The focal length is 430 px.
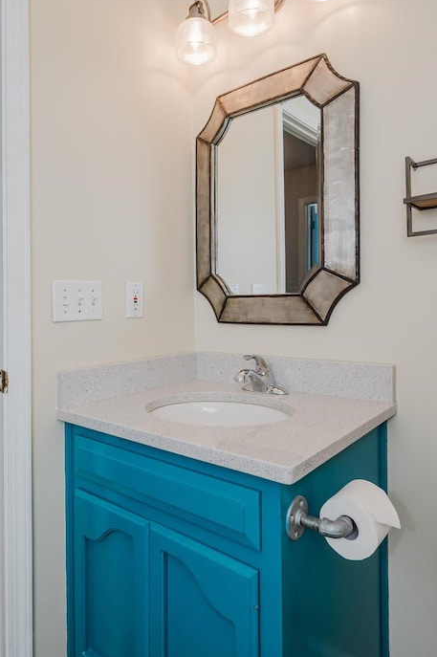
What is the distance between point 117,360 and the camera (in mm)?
1414

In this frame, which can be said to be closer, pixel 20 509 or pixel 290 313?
pixel 20 509

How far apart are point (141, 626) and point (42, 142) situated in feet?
4.20

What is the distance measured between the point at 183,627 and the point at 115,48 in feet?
5.35

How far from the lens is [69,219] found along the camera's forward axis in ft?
4.07

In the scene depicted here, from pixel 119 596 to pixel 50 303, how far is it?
2.60ft

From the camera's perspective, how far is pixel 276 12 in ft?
4.58

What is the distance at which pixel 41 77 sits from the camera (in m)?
1.15

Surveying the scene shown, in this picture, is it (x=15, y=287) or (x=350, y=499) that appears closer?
(x=350, y=499)

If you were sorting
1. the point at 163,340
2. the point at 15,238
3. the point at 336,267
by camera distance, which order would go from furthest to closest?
the point at 163,340
the point at 336,267
the point at 15,238

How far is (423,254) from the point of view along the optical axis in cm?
117

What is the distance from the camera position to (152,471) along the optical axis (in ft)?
3.37

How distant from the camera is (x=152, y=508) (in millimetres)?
1054

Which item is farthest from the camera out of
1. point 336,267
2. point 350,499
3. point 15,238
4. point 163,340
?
point 163,340

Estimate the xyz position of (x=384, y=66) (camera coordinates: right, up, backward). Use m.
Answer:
(0.48, 0.75, -1.20)

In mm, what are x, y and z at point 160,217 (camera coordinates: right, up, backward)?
(-213, 409, -1545)

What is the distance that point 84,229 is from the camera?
1.29 m

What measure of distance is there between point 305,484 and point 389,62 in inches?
45.4

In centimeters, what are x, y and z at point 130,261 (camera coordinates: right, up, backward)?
(-30, 23, -144)

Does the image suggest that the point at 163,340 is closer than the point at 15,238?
No

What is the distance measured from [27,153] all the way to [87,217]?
0.25 meters

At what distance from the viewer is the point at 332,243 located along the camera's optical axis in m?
1.32

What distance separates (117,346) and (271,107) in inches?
38.0
